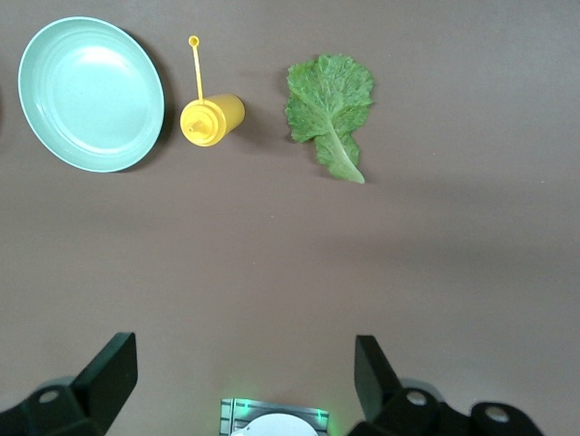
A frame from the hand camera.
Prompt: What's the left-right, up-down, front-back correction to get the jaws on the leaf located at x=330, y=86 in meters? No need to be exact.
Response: 0.09 metres right, then 0.18 metres up, then 0.34 metres forward

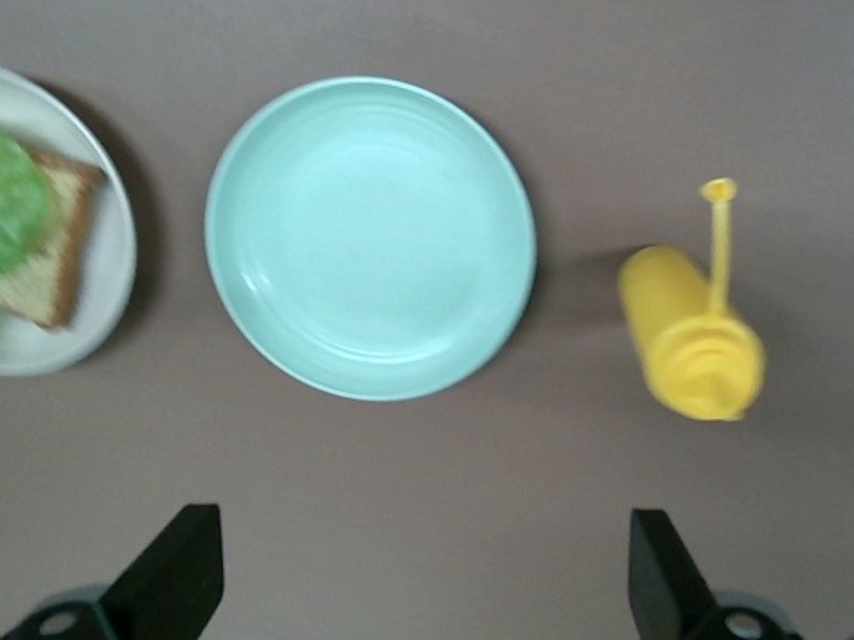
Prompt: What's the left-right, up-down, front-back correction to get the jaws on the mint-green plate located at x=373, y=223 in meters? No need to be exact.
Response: 0.05 metres left, then 0.06 metres up, then 0.28 metres forward

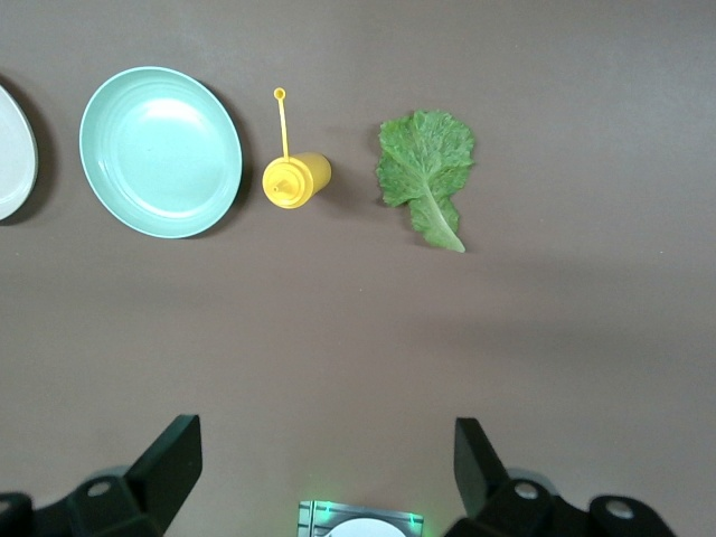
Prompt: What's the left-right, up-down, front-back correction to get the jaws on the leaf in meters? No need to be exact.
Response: 0.09 metres right, then 0.14 metres up, then 0.36 metres forward

